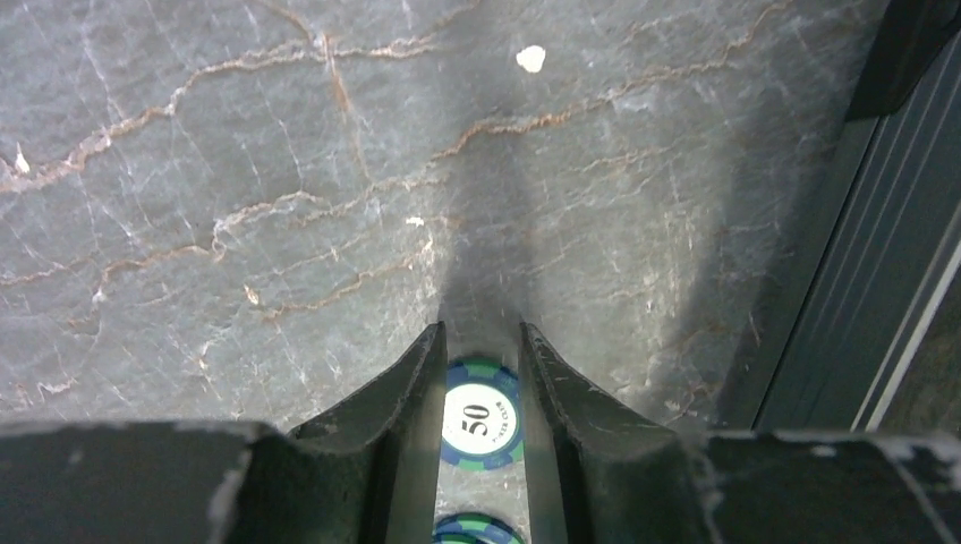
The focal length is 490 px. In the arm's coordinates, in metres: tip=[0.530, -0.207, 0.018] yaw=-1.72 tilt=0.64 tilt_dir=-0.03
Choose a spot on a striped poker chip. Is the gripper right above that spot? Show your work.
Striped poker chip: pixel (481, 414)
Spot straight below the gripper: (482, 331)
Error right in the picture ≈ -0.001 m
Error up in the picture ≈ -0.028 m
Picture right, in the arm's axes = (cos(yaw), sin(yaw)) = (cos(-1.72), sin(-1.72)) = (-0.149, -0.989)
Picture up, in the arm's axes = (-sin(yaw), cos(yaw)) = (0.989, -0.149)
Move = error right × picture right + error up × picture up = -0.001 × (-0.149, -0.989) + (-0.028) × (0.989, -0.149) = (-0.028, 0.005) m
Target = tip + move = (0.530, -0.207) + (-0.028, 0.005) = (0.502, -0.202) m
Distance to move = √((-0.028)² + 0.005²) = 0.028 m
Lined up (within 0.02 m)? 0.028 ≥ 0.02, so no
